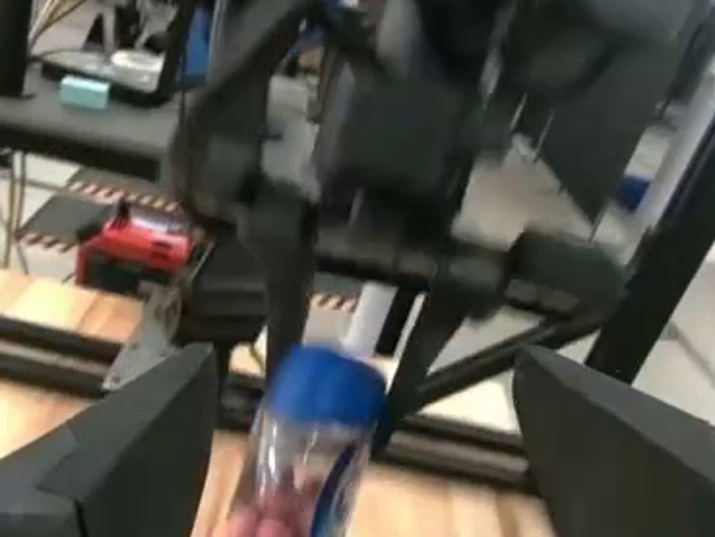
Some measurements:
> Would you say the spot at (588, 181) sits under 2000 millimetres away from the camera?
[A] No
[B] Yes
[A] No
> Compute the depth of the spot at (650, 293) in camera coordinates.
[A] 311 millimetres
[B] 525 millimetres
[B] 525 millimetres
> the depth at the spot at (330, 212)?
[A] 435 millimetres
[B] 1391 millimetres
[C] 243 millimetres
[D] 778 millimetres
[C] 243 millimetres
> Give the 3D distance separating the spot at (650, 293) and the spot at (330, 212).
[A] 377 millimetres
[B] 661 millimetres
[A] 377 millimetres
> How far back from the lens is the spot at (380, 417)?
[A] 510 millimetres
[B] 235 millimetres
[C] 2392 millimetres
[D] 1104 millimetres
[B] 235 millimetres
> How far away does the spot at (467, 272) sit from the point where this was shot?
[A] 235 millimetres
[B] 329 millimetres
[A] 235 millimetres
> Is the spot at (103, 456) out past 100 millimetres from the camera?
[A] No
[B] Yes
[A] No
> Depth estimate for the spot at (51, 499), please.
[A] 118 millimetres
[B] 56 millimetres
[B] 56 millimetres
